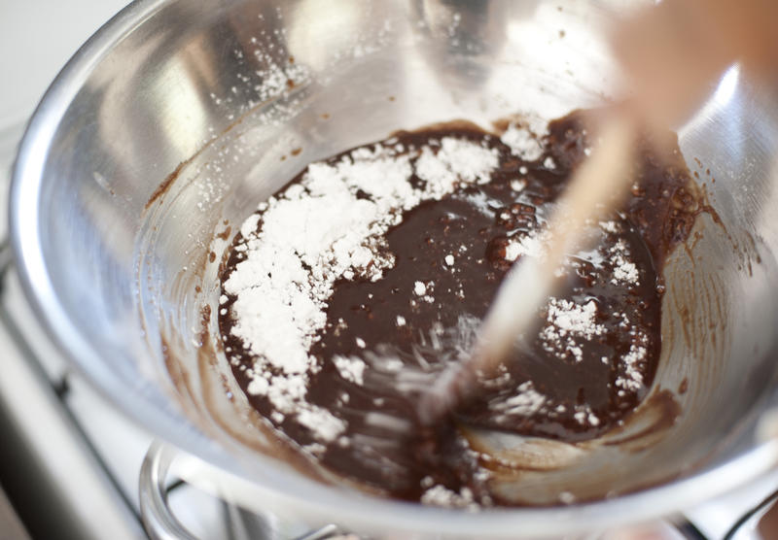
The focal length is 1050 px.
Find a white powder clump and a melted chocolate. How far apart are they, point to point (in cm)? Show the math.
White powder clump: at (326, 256), depth ~ 34.1 cm
Melted chocolate: at (472, 295), depth ~ 33.3 cm
Gap across the image ~ 4.9 cm
Depth gap = 34.1 - 33.3 = 0.8 cm
Distance = sqrt(gap across the image**2 + depth gap**2) = sqrt(4.9**2 + 0.8**2) = 5.0 cm
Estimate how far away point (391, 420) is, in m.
0.304
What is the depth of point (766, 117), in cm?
33.0
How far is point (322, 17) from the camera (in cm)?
35.9
